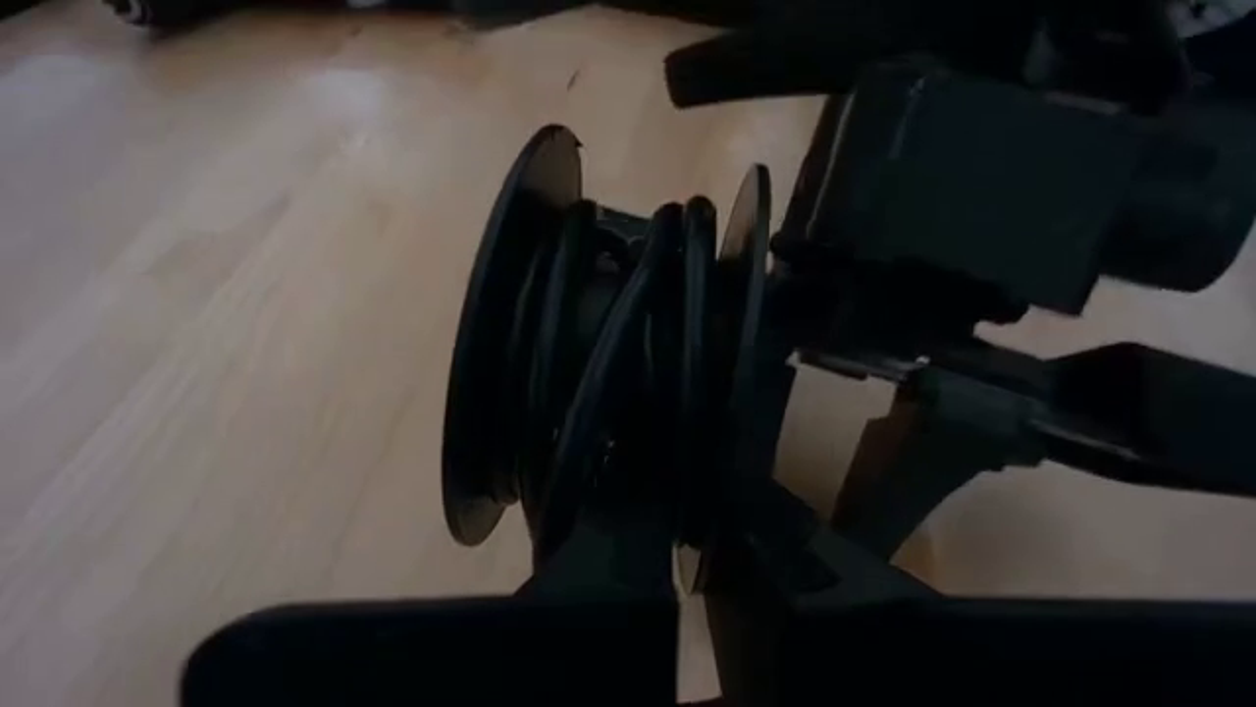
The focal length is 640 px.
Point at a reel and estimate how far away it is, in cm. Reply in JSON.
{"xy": [609, 326], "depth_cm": 9.3}
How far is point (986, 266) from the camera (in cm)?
11.3
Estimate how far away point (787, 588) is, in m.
0.06
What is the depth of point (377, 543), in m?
0.18
